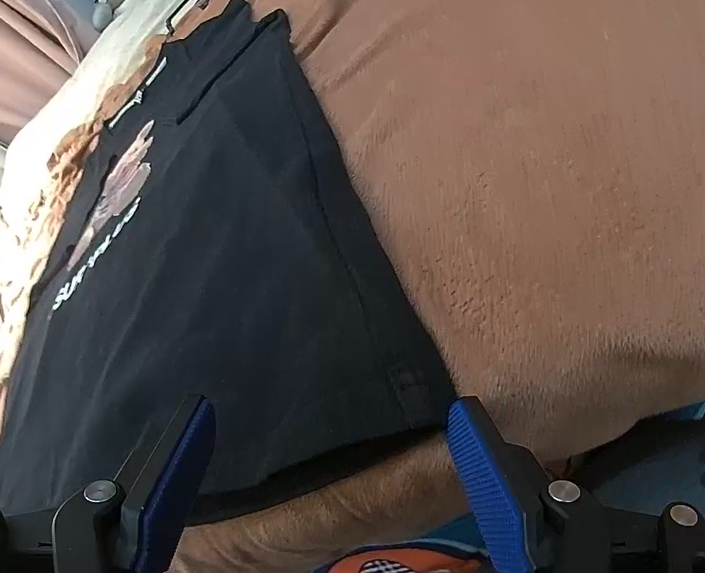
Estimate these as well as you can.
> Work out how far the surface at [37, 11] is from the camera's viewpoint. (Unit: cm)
~116.4 centimeters
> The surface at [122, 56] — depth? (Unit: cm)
~108.8 centimeters
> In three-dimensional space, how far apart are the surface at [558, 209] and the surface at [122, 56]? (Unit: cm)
~132.8 centimeters
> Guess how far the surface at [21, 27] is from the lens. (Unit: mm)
~1212 millimeters
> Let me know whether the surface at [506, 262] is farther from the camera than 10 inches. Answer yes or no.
No
